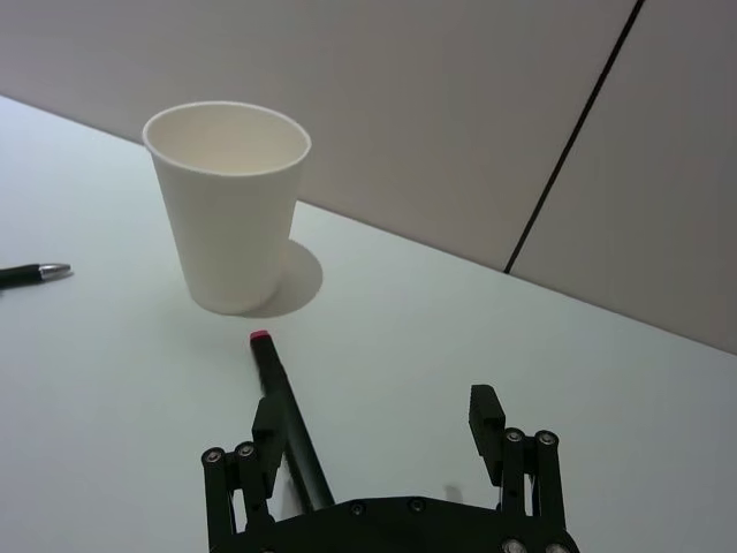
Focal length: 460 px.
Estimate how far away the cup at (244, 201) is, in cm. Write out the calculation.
True size ≈ 12.6 cm
Edge pixels: (215, 101), (272, 292)
Size in pixels = √((272 − 215)² + (292 − 101)²) = 199 px
Distance from the camera = focal length × true size ÷ size in pixels = 460 × 12.6 ÷ 199 = 29.1 cm
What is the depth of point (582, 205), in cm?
33.3
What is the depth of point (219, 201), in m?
0.235
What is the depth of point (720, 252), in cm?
31.7
